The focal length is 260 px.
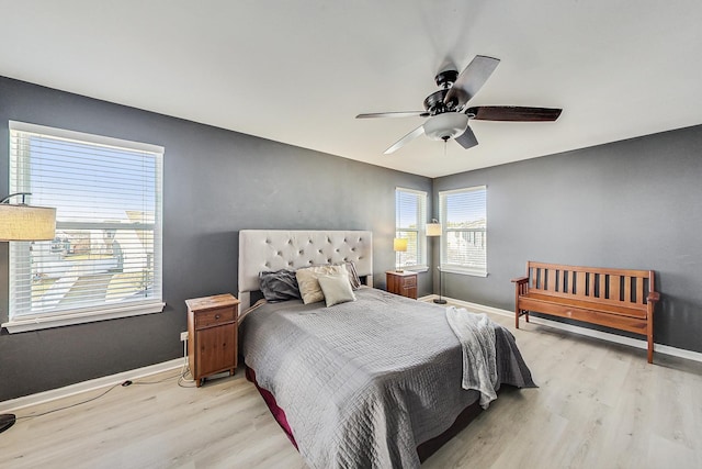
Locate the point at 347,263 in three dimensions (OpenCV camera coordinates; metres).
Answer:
(-0.05, 0.40, 3.66)

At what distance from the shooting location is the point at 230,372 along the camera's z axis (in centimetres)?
249

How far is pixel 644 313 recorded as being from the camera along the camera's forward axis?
2863 millimetres

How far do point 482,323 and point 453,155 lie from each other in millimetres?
2581

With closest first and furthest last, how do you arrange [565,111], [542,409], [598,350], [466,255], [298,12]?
[298,12] < [542,409] < [565,111] < [598,350] < [466,255]

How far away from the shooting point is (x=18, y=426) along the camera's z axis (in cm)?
182

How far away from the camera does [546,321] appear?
383 cm

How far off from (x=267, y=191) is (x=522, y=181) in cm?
387

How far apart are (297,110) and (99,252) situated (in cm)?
219

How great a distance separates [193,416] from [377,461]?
1.50 meters

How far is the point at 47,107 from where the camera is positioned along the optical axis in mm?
2102

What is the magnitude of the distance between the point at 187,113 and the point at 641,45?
3523mm

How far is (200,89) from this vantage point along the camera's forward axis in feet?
6.97

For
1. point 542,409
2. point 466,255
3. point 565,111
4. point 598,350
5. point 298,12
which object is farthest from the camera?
point 466,255

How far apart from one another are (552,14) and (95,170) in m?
3.50

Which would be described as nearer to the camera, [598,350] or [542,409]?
[542,409]

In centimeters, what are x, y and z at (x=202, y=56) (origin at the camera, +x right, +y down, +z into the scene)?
(-99, -118, 172)

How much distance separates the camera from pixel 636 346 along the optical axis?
3.12 metres

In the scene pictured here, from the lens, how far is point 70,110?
85.7 inches

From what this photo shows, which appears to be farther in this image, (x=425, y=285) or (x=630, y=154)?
(x=425, y=285)

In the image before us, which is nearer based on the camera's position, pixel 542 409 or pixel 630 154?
pixel 542 409

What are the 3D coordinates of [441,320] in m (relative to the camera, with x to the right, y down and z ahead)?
(0.79, 0.75, 2.26)

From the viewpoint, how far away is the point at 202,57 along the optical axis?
174 cm
